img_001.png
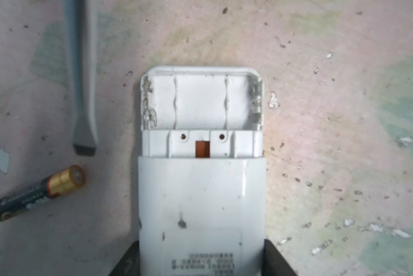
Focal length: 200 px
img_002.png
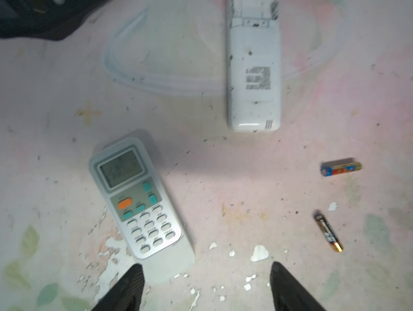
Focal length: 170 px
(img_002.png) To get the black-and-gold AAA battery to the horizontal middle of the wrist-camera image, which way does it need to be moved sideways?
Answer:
left
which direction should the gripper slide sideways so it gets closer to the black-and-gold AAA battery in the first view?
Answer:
left
